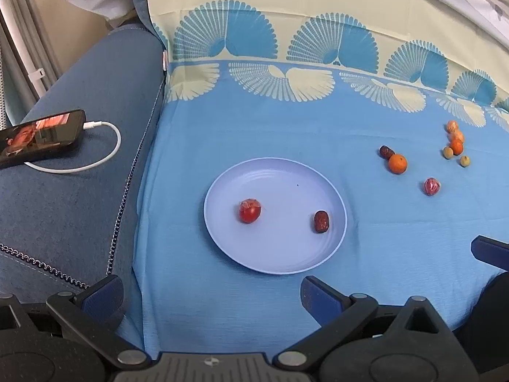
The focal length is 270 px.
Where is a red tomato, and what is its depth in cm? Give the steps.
Location: (250, 211)
Opposite edges: (249, 198), (249, 223)
Size in the image = 223 - 198 = 25 px
Actual size: about 3.5 cm
Depth = focal length * actual size / size in the image = 270 * 3.5 / 25 = 37.8 cm
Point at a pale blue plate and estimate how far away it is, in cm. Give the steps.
Location: (280, 257)
Opposite edges: (205, 199), (345, 233)
Size in the image = sqrt((345 - 205)^2 + (233 - 199)^2) = 144 px
Actual size: about 20.3 cm
Depth = focal length * actual size / size in the image = 270 * 20.3 / 144 = 38.1 cm
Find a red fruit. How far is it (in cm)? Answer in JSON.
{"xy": [431, 186], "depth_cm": 37.7}
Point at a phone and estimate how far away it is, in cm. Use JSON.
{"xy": [29, 140], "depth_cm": 27.1}
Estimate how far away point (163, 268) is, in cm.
34.9
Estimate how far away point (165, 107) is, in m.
0.581
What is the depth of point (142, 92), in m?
0.472
